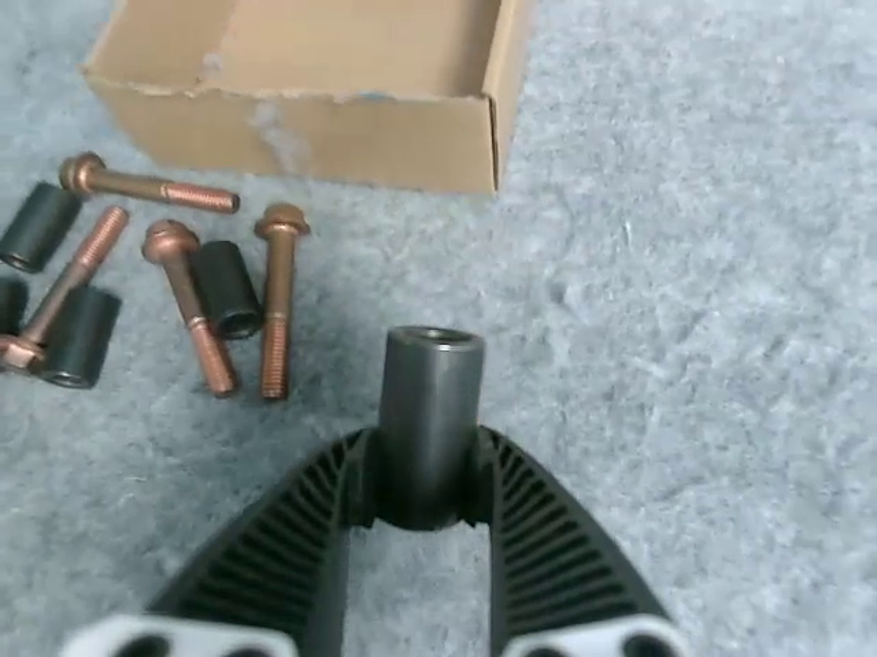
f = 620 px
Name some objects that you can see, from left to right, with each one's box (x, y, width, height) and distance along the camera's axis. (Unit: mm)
copper bolt: [0, 205, 129, 169]; 220 mm
copper bolt: [59, 152, 181, 62]; 255 mm
cardboard box: [82, 0, 451, 193]; 288 mm
copper bolt: [143, 220, 94, 177]; 236 mm
copper bolt: [255, 204, 55, 196]; 235 mm

